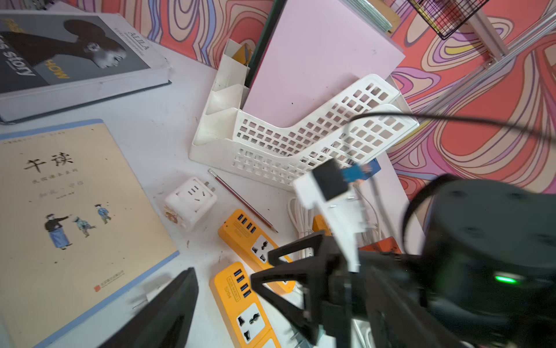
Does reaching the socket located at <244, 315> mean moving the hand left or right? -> Left
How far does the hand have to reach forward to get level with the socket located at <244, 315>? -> 9.8 cm
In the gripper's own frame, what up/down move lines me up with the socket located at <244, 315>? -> 21.0 cm down
